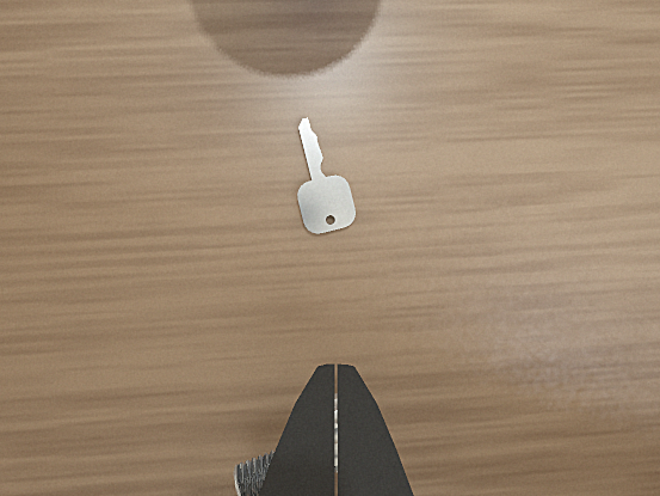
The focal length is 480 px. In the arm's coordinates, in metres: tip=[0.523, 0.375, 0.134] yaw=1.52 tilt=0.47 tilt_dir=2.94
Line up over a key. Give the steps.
Key: pixel (322, 190)
Spot straight below the gripper: (321, 308)
Offset right in the picture ≈ -0.001 m
Offset up in the picture ≈ 0.050 m
Picture right, in the arm's axes = (cos(yaw), sin(yaw)) = (cos(1.52), sin(1.52)) = (0.051, 0.999)
Picture up, in the arm's axes = (-sin(yaw), cos(yaw)) = (-0.999, 0.051)
Move = offset right * picture right + offset up * picture up = -0.001 * (0.051, 0.999) + 0.050 * (-0.999, 0.051) = (-0.050, 0.002) m
New position = tip + move = (0.523, 0.375) + (-0.050, 0.002) = (0.473, 0.377) m
Distance to move = sqrt((-0.050)^2 + 0.002^2) = 0.050 m
Lined up before moving (within 0.02 m)? 0.050 >= 0.02, so no
